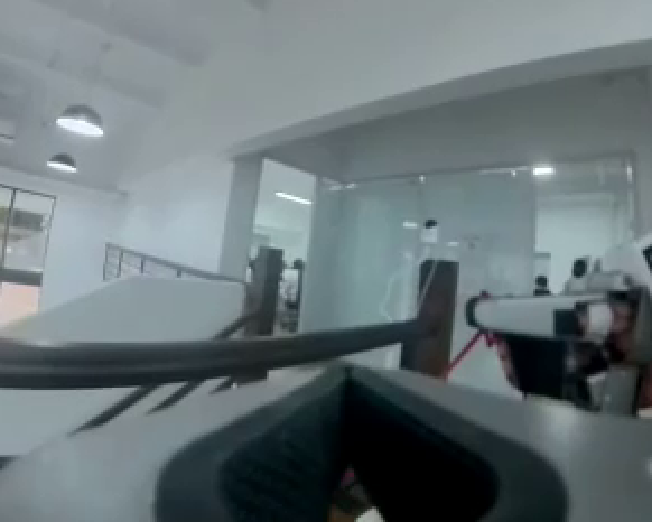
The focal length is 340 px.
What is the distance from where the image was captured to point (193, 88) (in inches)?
156.19

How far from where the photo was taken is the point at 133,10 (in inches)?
118.42

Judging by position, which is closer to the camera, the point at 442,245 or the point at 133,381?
the point at 133,381

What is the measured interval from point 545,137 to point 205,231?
3.925 metres

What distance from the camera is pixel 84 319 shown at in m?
1.769

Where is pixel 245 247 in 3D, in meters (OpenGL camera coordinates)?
(-0.919, 0.142, -3.805)

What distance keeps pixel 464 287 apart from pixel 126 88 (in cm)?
580.8

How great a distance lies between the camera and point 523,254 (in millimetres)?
3224

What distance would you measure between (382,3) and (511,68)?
1113 mm

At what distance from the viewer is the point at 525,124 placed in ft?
10.157

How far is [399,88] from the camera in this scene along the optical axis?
174.1 cm

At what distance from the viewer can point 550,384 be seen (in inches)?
11.30

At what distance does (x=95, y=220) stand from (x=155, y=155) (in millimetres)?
3380

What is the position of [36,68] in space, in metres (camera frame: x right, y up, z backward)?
(-4.582, 2.826, -3.774)

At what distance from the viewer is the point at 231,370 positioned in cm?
82.0

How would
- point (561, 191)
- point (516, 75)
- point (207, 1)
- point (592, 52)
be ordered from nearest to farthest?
point (592, 52) → point (516, 75) → point (207, 1) → point (561, 191)

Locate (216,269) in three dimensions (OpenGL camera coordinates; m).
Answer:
(-1.188, -0.115, -3.596)

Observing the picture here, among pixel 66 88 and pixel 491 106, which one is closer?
pixel 491 106

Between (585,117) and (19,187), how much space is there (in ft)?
31.720

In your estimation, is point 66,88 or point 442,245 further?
point 66,88

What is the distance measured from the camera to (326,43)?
221.7cm

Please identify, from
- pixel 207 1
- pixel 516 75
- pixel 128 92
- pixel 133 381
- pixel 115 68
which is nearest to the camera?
pixel 133 381

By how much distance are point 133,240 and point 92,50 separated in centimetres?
338.5
